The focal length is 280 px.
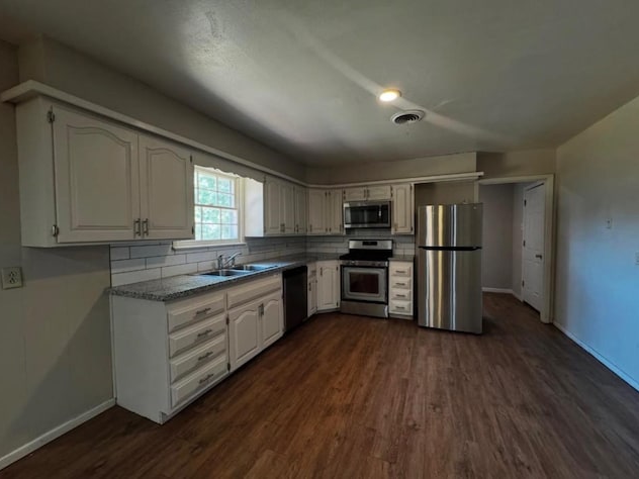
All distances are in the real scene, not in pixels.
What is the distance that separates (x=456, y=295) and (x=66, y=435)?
394 cm

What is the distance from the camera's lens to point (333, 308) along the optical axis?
442 cm

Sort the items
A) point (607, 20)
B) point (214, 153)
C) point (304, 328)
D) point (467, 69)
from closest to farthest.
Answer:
point (607, 20) → point (467, 69) → point (214, 153) → point (304, 328)

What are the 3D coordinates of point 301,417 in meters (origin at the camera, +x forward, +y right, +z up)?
(2.00, -0.13, -1.29)

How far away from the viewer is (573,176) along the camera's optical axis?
3.37 meters

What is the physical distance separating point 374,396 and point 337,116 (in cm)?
253

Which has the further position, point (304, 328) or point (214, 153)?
point (304, 328)

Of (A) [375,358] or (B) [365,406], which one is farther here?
(A) [375,358]

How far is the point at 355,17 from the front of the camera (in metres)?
1.43

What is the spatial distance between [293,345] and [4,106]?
3012mm

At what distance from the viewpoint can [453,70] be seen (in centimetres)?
191

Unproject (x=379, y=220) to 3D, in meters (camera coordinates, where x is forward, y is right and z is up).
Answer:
(4.28, 0.93, 0.29)

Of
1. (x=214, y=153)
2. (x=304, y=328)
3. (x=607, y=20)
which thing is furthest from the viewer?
(x=304, y=328)

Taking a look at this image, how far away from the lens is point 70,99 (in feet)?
5.25

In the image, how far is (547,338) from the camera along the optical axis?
11.2 feet

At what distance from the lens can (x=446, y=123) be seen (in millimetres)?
2856

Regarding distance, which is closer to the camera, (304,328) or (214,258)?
(214,258)

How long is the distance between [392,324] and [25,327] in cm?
367

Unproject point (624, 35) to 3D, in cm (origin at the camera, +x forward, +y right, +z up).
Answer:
(158, 174, 116)

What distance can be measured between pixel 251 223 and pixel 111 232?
180 cm

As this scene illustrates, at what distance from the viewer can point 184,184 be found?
7.73 ft

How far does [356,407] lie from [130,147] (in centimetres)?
252

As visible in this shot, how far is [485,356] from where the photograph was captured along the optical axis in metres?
2.94
